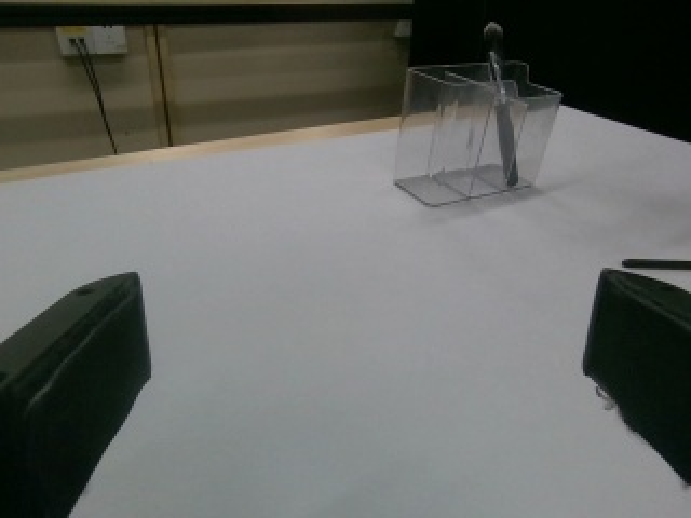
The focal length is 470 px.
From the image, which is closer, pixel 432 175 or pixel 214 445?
pixel 214 445

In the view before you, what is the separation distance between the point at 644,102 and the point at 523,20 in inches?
13.72

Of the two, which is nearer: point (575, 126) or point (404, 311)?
point (404, 311)

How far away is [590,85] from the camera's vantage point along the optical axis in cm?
98.7

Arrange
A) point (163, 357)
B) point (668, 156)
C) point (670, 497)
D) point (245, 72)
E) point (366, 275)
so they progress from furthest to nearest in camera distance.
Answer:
point (245, 72) > point (668, 156) > point (366, 275) > point (163, 357) > point (670, 497)

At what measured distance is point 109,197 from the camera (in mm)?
371

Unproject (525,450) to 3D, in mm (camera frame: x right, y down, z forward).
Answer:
(77, 82, 204)

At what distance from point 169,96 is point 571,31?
1110 millimetres

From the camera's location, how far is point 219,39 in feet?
4.722

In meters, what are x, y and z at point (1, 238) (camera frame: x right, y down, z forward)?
(-0.239, -0.014, 0.310)

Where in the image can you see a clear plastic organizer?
(476,130)

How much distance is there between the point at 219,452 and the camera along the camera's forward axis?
190 millimetres

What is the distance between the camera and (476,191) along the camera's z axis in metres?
0.411

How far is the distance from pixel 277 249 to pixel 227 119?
138.9cm

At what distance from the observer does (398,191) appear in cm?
41.9

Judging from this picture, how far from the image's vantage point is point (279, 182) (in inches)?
16.48

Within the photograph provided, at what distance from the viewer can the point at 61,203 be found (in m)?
0.356

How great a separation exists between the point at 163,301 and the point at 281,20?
1060 millimetres
